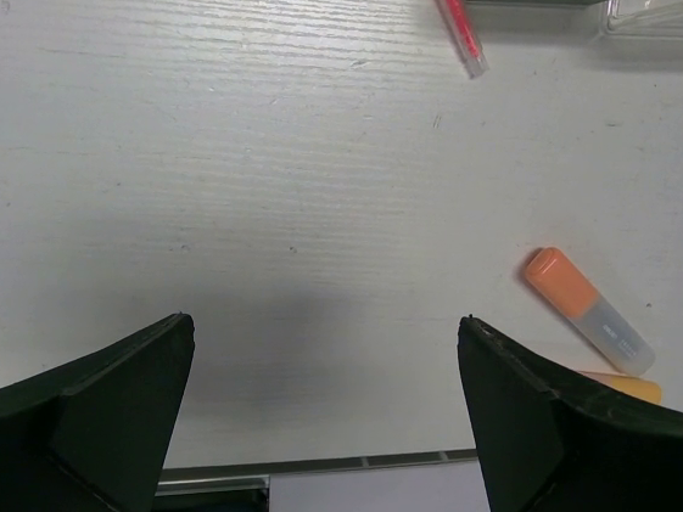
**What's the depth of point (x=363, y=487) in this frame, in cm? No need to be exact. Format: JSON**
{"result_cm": 30}

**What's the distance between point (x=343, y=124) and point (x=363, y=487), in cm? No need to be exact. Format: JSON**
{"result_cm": 22}

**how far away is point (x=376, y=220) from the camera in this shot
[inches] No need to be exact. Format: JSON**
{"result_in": 10}

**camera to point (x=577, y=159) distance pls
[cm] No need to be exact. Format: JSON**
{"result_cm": 27}

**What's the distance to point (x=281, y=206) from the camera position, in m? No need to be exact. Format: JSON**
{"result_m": 0.24}

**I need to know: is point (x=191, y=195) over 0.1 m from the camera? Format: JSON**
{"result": true}

